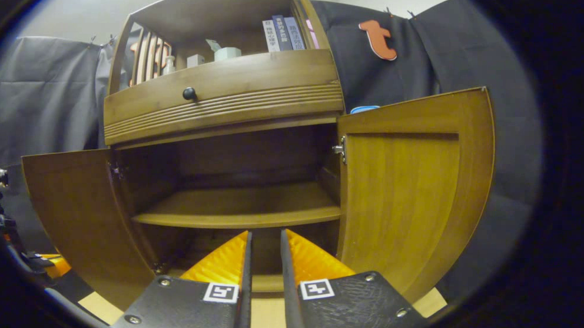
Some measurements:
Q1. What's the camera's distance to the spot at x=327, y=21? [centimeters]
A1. 67.0 centimeters

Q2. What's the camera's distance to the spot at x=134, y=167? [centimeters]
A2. 41.4 centimeters

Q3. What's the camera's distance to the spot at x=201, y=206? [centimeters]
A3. 52.6 centimeters

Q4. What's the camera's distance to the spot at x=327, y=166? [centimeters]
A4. 54.2 centimeters

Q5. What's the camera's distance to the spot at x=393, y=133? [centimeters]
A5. 20.6 centimeters

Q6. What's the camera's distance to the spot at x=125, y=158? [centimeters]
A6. 36.9 centimeters

